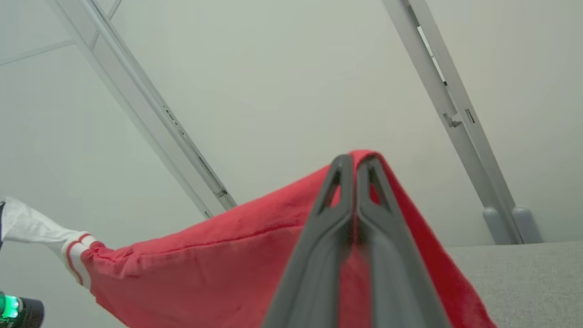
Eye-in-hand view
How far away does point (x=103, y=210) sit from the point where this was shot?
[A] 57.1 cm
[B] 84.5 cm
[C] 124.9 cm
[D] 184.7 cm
[C]
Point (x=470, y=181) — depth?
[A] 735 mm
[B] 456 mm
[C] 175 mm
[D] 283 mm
[A]
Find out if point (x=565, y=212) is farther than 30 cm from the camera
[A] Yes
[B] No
[A]
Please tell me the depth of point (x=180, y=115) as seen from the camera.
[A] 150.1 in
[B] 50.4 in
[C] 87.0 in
[B]
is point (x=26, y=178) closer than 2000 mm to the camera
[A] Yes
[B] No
[A]
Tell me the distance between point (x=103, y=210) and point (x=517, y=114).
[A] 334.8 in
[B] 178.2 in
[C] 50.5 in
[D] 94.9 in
[C]
